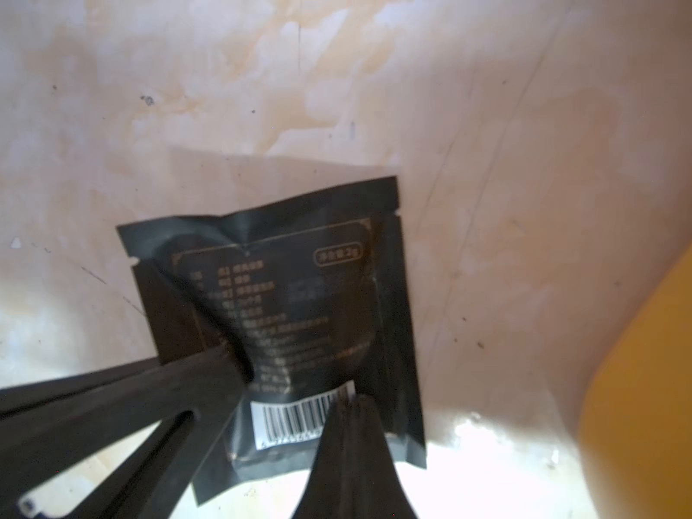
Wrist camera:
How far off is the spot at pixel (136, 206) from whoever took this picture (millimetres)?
114 mm.

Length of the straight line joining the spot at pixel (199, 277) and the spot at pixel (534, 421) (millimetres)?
114 mm.

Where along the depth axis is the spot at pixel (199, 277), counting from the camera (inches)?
4.0 in.

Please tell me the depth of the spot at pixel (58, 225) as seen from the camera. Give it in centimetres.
12.8 cm.

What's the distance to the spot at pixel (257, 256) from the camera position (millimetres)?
96 mm.

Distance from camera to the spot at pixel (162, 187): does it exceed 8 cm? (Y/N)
Y.

